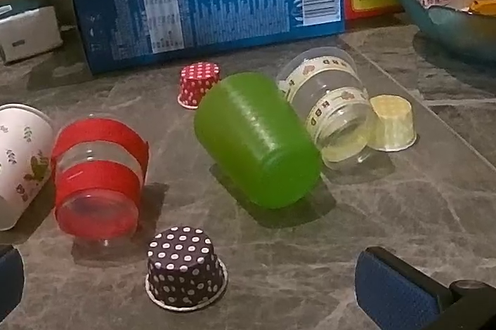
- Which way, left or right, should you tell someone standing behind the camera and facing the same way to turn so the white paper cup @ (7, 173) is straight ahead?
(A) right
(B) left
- B
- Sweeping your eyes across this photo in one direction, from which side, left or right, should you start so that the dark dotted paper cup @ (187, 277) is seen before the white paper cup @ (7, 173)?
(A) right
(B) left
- A
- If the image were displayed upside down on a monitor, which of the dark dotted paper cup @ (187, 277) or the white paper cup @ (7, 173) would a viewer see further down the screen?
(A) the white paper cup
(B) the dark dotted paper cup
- A
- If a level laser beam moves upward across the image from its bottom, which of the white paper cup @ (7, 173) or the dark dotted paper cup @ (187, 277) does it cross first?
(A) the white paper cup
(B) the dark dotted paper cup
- B
